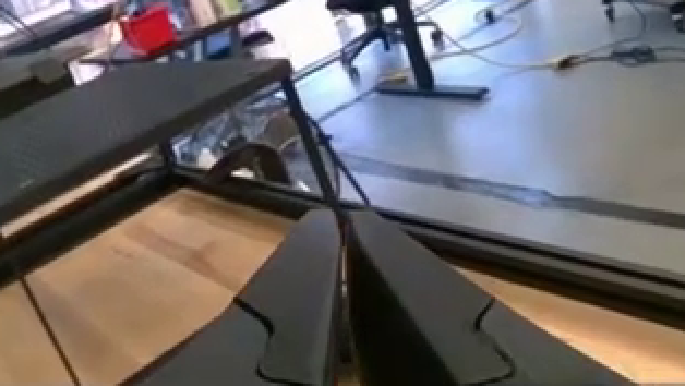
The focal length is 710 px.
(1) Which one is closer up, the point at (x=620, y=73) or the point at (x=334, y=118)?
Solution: the point at (x=620, y=73)
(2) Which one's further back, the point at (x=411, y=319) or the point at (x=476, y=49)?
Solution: the point at (x=476, y=49)
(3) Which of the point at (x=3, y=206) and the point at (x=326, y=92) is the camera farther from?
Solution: the point at (x=326, y=92)
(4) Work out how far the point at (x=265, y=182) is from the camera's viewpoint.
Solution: 2.3 ft
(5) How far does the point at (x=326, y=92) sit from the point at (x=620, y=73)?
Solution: 5.0 ft
